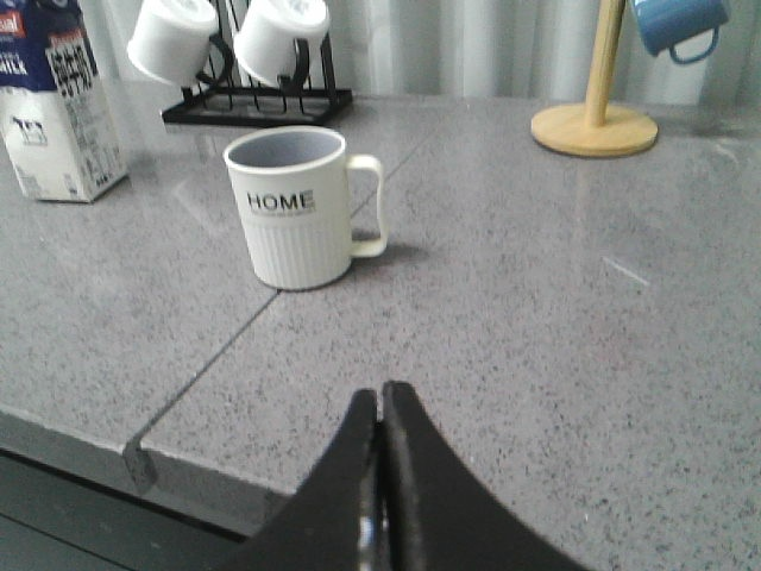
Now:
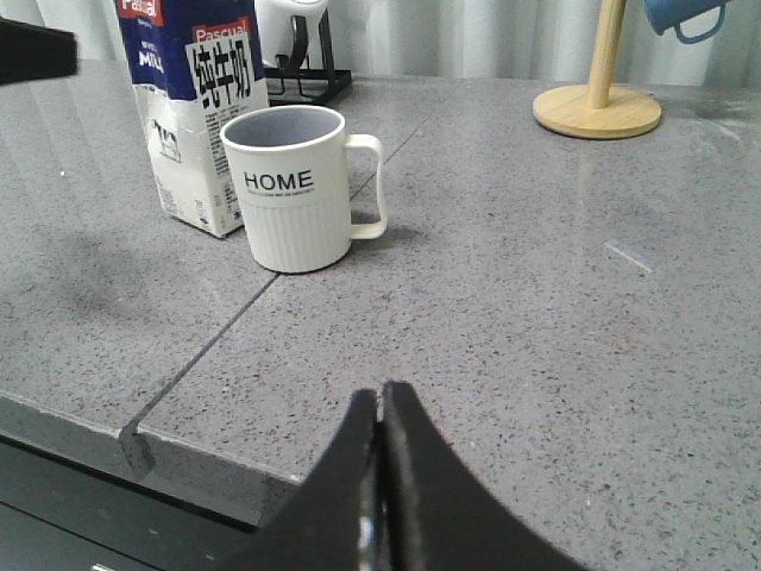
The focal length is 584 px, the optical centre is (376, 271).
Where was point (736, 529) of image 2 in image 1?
[732, 543]
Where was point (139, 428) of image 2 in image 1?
[143, 444]
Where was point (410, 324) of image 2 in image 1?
[410, 340]
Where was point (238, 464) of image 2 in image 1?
[240, 479]
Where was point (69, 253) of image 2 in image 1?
[74, 271]
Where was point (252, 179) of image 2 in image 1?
[255, 199]
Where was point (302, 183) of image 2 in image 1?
[304, 203]
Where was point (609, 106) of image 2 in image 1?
[606, 125]
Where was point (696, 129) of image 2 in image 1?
[691, 147]
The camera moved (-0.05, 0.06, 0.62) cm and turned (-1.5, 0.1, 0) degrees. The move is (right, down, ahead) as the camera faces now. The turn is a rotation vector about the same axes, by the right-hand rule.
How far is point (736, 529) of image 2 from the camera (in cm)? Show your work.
Same point in image 1: (732, 543)
Lens distortion: small
Without the rotation = (732, 543) rotated by (1.5, -0.1, 0) degrees = (726, 524)
Disparity in x = 726 - 736 = -10 px
Pixels from centre = 726 - 376 = 350 px
Depth = (focal length * move right - pixels from centre * move ahead) / disparity = (584 * (-0.05) - 350 * 0.62) / (-10) = (-29.2 - 217) / (-10) = -246.2 / (-10) = 24.6 cm
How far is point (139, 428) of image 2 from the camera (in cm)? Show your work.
Same point in image 1: (143, 444)
Lens distortion: small
Without the rotation = (143, 444) rotated by (1.5, -0.1, 0) degrees = (144, 428)
Disparity in x = 144 - 139 = 5 px, too small to triangulate
Depth by eye ≈ 30.8 cm
